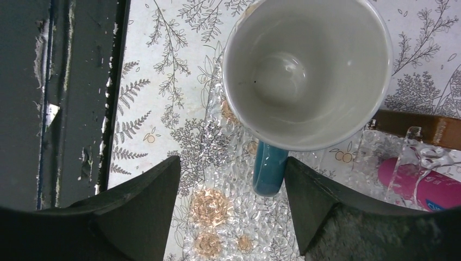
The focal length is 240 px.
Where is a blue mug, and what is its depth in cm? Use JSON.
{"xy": [307, 57], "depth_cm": 14.1}
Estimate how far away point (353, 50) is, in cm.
11.9
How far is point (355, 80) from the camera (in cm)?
12.1
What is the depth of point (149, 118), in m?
0.229
